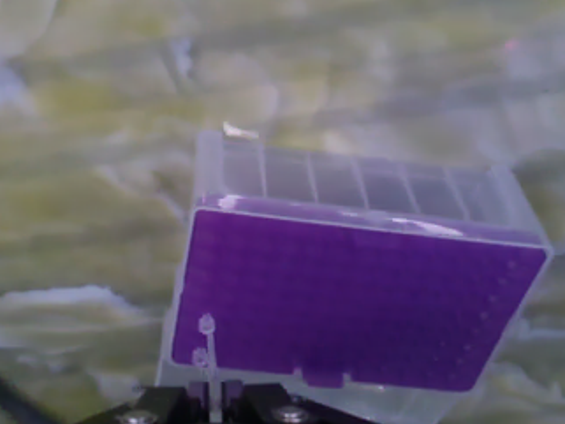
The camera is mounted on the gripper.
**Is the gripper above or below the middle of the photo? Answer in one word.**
Below

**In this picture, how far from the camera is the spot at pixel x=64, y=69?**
0.268 m

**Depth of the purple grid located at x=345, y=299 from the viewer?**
0.286 m

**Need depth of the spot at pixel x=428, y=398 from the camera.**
0.342 m

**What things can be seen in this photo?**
A clear plastic box with a purple panel, a dark gripper holding a thin translucent piece, and a blurry mottled yellowish and whitish surface.

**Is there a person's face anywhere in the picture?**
No, there is no face in view.

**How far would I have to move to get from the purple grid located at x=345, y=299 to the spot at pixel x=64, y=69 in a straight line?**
0.127 m

